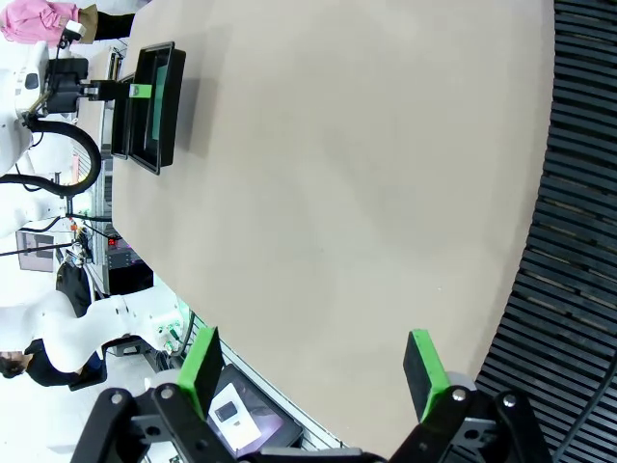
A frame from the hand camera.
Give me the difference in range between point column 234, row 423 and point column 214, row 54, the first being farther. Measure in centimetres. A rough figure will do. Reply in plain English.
Roughly 20 cm.

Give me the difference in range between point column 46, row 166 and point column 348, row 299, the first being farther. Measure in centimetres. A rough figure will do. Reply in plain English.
Roughly 181 cm.

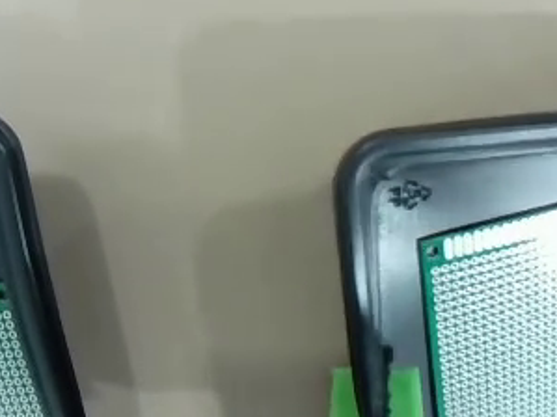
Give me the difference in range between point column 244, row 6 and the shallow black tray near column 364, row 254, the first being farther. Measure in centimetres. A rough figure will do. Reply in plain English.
Roughly 2 cm.

